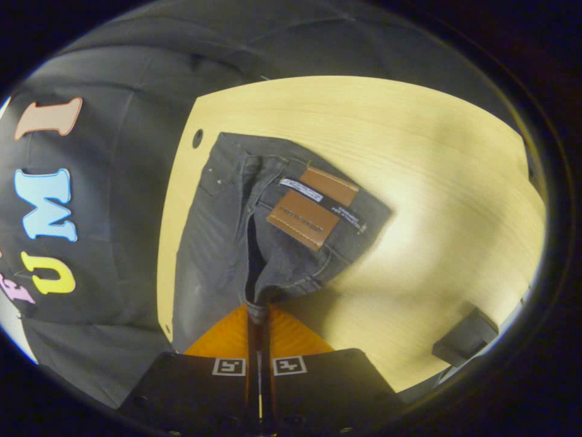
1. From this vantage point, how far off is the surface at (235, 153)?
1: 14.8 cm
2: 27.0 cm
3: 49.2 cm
2
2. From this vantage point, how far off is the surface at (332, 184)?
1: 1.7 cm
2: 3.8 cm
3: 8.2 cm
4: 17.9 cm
4
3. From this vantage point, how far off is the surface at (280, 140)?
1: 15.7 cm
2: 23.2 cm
2
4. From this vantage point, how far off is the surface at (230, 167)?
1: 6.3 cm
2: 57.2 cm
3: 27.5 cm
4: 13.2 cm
3
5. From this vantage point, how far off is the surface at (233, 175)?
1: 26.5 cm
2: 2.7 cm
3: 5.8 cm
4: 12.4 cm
1
